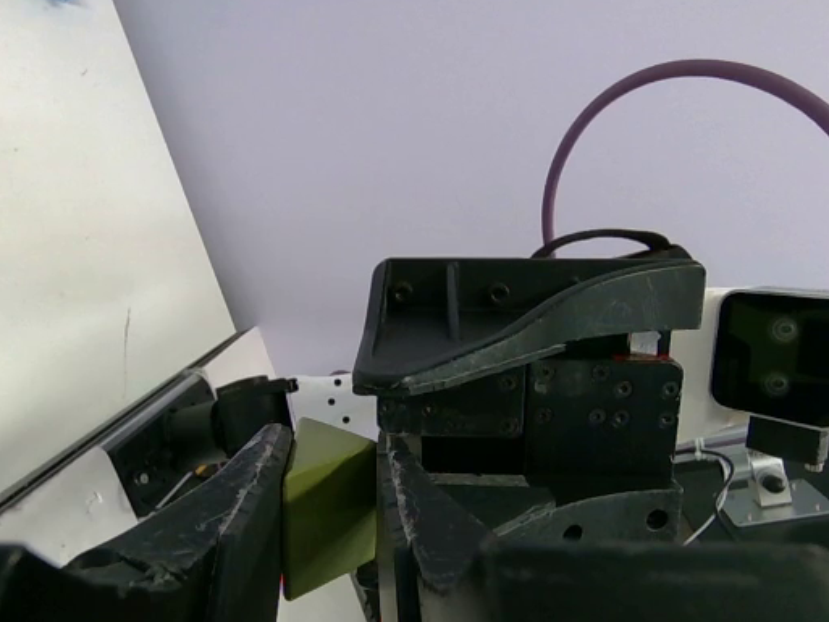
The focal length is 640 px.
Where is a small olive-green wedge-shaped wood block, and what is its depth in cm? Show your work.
Position in the image: (330, 480)
Edges: (329, 425), (329, 580)
Size in the image = 580 - 425 = 155 px
Actual size ~ 3.6 cm
Distance from the camera = focal length * actual size / size in the image = 640 * 3.6 / 155 = 14.9 cm
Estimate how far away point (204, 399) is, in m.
0.71
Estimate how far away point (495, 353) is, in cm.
15.6
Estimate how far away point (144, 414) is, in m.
0.61
